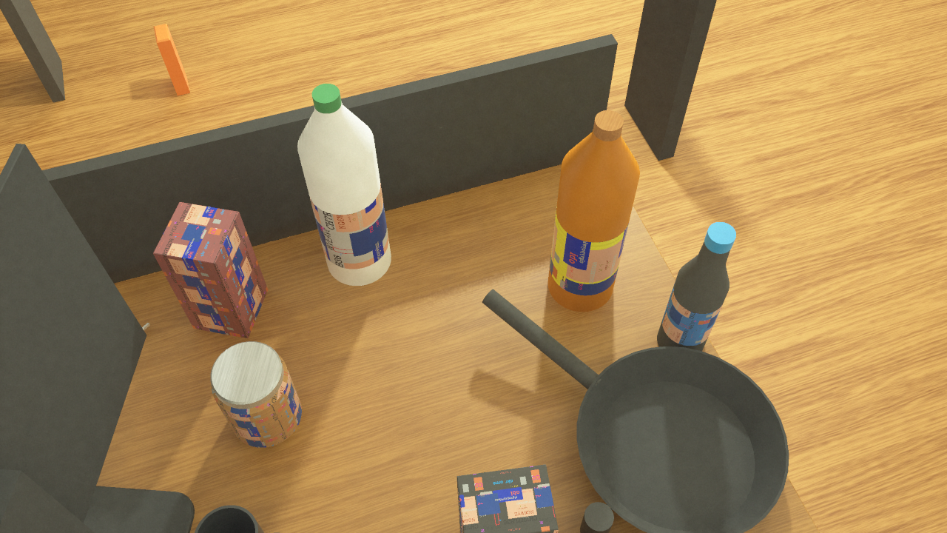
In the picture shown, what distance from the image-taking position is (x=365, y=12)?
9.218 ft

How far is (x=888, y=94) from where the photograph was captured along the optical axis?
2.582 metres

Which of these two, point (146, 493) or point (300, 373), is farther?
point (300, 373)

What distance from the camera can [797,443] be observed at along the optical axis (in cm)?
195.3

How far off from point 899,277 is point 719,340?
0.526m

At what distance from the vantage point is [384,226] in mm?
1105

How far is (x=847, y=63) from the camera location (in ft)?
8.727

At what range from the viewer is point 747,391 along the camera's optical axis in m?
1.026

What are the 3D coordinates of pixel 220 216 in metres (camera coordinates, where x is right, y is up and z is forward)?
(-0.297, 0.059, 1.008)

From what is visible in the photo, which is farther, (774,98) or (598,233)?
(774,98)

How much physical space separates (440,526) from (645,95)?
5.585 ft

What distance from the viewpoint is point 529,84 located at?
1.163 m

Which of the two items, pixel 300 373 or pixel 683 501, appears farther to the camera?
pixel 300 373

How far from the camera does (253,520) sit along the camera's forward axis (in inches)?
35.07

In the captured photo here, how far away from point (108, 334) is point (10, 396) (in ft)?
0.584

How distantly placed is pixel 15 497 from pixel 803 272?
1953 mm

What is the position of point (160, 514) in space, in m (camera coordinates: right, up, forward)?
(-0.353, -0.280, 0.970)
